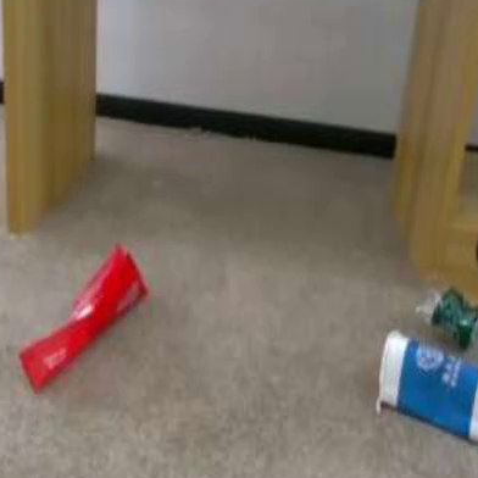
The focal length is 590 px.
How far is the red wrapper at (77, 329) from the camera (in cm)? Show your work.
Physical size ≈ 20.0 cm
Edge pixels: (30, 382), (136, 264)
Size in the image = √((136 - 30)² + (382 - 264)²) = 159 px
Distance from the camera = focal length × physical size / size in the image = 590 × 20.0 / 159 = 74.2 cm
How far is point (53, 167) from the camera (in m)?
1.069
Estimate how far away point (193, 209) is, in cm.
110.9
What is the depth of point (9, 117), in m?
0.920
